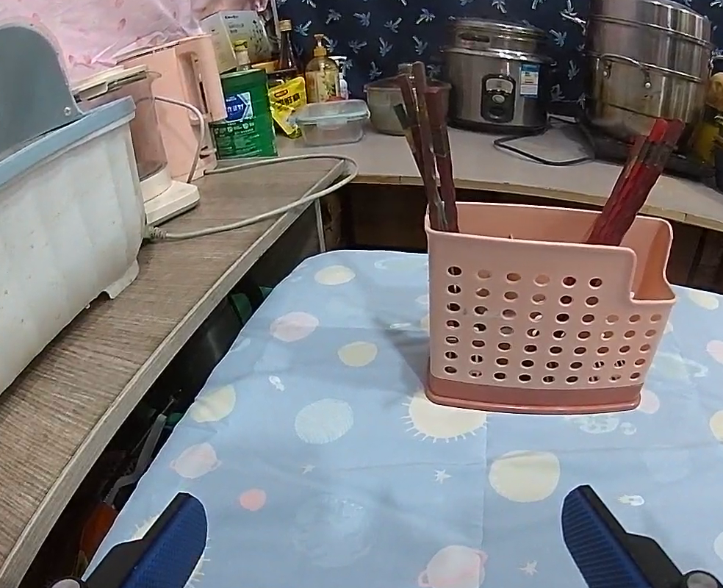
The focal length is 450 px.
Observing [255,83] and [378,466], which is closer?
[378,466]

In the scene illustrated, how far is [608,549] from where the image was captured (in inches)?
2.94

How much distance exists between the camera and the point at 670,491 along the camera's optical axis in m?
0.25

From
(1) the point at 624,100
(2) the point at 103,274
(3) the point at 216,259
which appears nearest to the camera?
(2) the point at 103,274

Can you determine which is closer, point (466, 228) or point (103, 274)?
point (466, 228)

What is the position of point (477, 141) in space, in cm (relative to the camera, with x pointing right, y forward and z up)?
(23.3, 87.2, 31.8)

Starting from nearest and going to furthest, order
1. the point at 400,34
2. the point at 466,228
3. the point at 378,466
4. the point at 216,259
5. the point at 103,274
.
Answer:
the point at 378,466 → the point at 466,228 → the point at 103,274 → the point at 216,259 → the point at 400,34

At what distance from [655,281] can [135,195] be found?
0.47 m

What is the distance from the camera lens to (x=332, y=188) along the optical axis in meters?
0.57

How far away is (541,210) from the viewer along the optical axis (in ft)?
1.02

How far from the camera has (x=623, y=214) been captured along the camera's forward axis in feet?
0.90

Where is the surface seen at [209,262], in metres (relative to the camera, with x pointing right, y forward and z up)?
(-0.158, 0.455, 0.036)

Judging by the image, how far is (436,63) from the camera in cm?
113.9

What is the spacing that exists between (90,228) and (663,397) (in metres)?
0.52

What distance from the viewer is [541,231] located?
319 mm

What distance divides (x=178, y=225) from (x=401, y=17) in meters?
0.92

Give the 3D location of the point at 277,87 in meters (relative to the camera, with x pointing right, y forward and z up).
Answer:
(-0.197, 0.973, 0.488)

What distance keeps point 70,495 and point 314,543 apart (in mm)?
172

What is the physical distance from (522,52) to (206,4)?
2.464 feet

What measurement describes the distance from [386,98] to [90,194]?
0.70m

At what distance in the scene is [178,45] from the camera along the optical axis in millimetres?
597

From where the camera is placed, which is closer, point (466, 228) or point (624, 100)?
point (466, 228)

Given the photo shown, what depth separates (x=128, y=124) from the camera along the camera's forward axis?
371 millimetres
